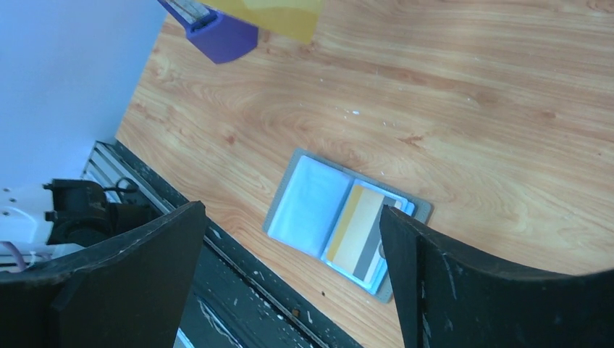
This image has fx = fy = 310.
Ignoring sideways offset, the gold credit card located at (287, 17) is ahead of the fingertips along the approach axis by 3 in.
